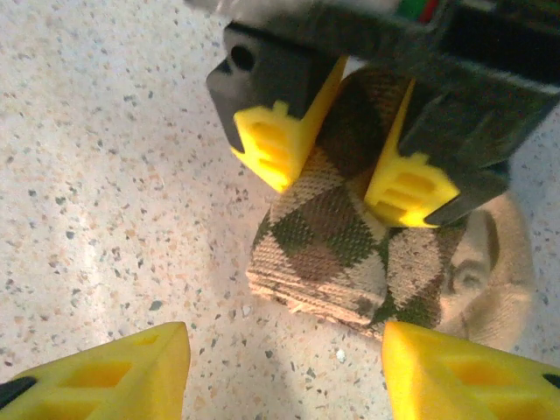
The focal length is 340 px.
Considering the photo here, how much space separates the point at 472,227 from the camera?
5.25 inches

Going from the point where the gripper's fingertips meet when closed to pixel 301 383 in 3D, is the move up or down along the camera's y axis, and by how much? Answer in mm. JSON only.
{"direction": "down", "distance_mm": 31}

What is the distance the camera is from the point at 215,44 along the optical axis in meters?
0.181

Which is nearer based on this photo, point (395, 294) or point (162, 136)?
point (395, 294)

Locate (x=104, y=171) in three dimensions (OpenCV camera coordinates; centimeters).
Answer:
(-7.9, -1.9, 15.3)

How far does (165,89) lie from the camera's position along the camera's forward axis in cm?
16.9

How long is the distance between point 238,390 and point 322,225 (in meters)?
0.073

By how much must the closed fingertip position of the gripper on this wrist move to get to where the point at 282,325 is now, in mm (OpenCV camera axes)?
(-1, 10, 45)

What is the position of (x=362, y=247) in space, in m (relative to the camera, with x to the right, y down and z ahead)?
(0.025, 0.010, 0.106)

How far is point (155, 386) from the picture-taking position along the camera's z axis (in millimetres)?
70

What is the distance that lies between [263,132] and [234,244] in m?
0.066

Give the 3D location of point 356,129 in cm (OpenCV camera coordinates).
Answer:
(2.4, -2.7, 10.9)

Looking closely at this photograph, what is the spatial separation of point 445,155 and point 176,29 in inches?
6.59

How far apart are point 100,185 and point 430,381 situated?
0.476 ft

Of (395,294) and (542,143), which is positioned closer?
(395,294)

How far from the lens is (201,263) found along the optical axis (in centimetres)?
14.3

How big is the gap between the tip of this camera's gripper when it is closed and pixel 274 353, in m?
0.046

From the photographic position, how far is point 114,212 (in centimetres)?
14.7

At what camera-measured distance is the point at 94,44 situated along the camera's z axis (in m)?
0.174

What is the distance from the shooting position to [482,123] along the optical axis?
0.198ft

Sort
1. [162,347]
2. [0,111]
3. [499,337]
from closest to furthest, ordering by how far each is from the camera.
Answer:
[162,347], [499,337], [0,111]

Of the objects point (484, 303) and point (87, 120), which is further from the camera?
point (87, 120)

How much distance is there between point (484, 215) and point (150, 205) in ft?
0.457

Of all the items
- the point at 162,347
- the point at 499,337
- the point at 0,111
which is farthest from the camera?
the point at 0,111

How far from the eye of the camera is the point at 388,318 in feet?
0.423

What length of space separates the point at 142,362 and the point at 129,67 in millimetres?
154

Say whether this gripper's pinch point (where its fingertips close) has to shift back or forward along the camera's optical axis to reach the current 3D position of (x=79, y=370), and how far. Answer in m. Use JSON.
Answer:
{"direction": "back", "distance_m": 0.024}
